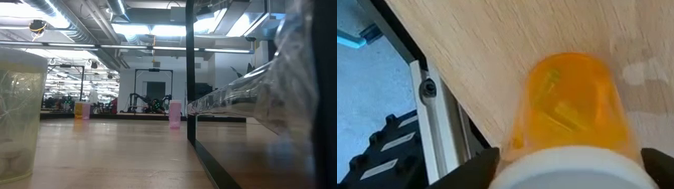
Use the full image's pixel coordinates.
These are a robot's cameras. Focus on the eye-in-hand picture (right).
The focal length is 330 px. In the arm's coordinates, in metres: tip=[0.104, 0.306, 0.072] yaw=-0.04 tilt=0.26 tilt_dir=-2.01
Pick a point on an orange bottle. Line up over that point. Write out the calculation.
Orange bottle: pixel (569, 110)
Spot straight below the gripper: (574, 158)
Offset right in the image ≈ -0.002 m
Offset up in the image ≈ 0.023 m
Image right, in the arm's axes = (cos(yaw), sin(yaw)) = (cos(-0.04), sin(-0.04)) = (0.999, -0.040)
Image up, in the arm's axes = (-sin(yaw), cos(yaw)) = (0.040, 0.999)
Move = offset right × image right + offset up × image up = -0.002 × (0.999, -0.040) + 0.023 × (0.040, 0.999) = (-0.001, 0.023) m
New position = tip + move = (0.104, 0.306) + (-0.001, 0.023) = (0.103, 0.329) m
Distance to move = √((-0.001)² + 0.023²) = 0.023 m
Lined up before the move (within 0.02 m)? 0.023 ≥ 0.02, so no
